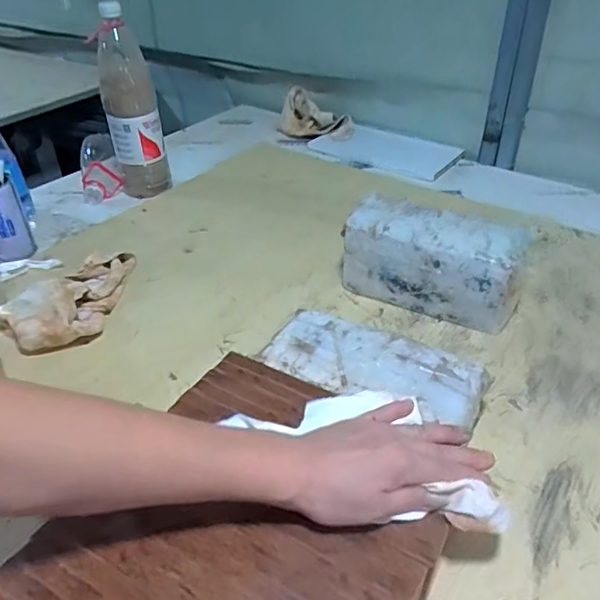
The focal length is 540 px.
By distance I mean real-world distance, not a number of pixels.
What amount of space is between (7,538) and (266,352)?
270 millimetres

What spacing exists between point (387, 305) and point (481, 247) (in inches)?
5.35

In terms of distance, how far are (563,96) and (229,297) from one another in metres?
0.681

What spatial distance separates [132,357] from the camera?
615 mm

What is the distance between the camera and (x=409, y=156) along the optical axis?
41.47 inches

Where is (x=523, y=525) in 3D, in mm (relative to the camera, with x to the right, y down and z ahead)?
(186, 187, 445)

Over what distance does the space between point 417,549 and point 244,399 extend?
19.0cm

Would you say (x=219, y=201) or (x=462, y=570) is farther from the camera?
(x=219, y=201)

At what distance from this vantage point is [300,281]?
0.697 meters

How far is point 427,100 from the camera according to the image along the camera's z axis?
3.844 feet

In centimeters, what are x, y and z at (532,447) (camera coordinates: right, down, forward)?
(22.0, 14.0, 50.7)

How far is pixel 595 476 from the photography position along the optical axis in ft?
1.579

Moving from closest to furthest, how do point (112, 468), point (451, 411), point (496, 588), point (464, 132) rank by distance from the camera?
point (112, 468) → point (496, 588) → point (451, 411) → point (464, 132)

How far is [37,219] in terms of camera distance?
3.097ft

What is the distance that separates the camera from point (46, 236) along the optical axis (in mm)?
899

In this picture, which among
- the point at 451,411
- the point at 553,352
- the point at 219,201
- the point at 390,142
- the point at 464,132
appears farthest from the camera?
the point at 464,132

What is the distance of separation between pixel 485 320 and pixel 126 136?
658 mm

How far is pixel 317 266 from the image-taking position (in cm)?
70.9

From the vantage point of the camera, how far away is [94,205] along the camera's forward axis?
0.950 metres

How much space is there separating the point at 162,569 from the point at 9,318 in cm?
38.7

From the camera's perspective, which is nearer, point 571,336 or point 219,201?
point 571,336

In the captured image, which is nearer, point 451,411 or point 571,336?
point 451,411

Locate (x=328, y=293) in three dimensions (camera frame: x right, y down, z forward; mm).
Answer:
(36, -8, 684)
